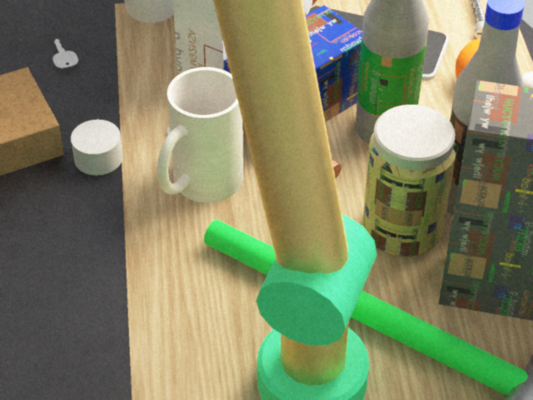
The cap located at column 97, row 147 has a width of 4.6 centimeters.
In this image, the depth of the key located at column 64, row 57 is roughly 130.2 centimeters.
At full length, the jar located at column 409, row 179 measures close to 13.7 centimeters.
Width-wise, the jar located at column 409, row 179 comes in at 7.2 centimeters.
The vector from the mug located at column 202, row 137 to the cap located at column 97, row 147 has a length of 12.6 centimeters.
